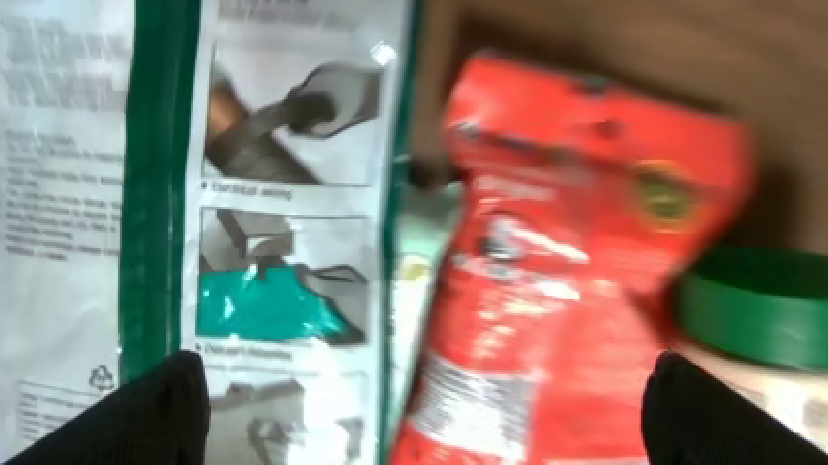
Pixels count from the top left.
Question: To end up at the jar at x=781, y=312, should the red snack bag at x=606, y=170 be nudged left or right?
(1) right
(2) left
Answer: (1)

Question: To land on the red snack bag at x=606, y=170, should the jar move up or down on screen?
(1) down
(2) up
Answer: (2)

